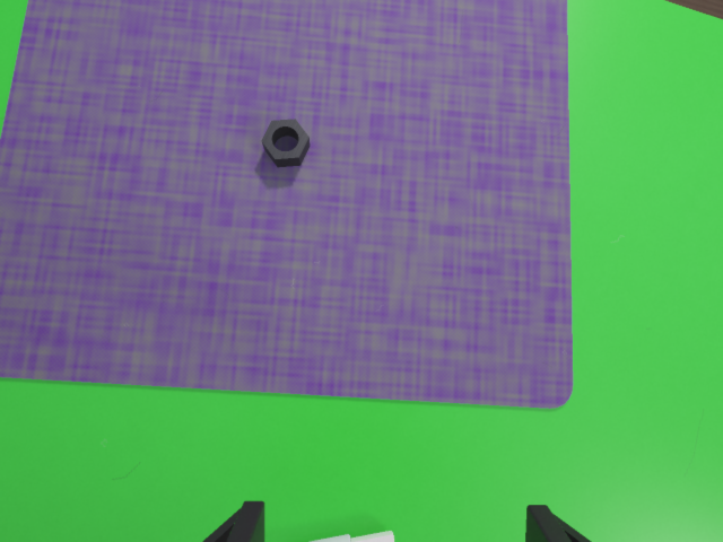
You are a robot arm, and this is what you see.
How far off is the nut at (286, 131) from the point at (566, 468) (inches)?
8.0 in

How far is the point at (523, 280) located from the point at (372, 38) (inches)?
5.7 in

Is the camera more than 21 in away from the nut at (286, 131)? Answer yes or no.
No

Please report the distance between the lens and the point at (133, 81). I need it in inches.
9.3 in

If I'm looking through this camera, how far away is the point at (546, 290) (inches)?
9.1 in

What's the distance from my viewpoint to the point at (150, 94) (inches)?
9.3 in

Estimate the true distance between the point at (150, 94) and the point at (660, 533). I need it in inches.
12.3 in

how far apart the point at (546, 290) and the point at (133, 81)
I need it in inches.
8.8 in

